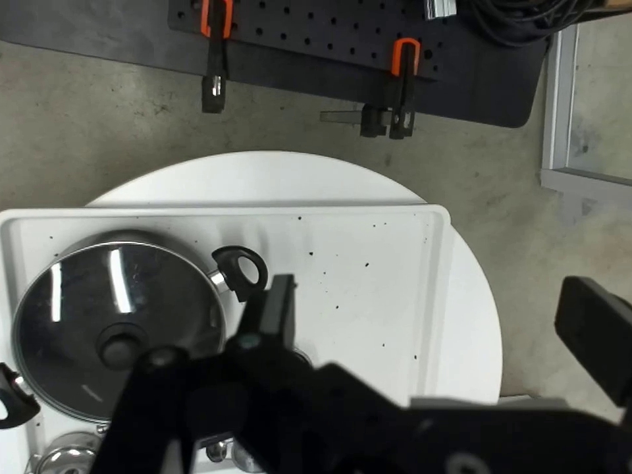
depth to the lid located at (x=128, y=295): 63 cm
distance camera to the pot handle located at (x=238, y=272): 63 cm
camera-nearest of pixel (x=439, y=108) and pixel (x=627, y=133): Pixel (x=439, y=108)
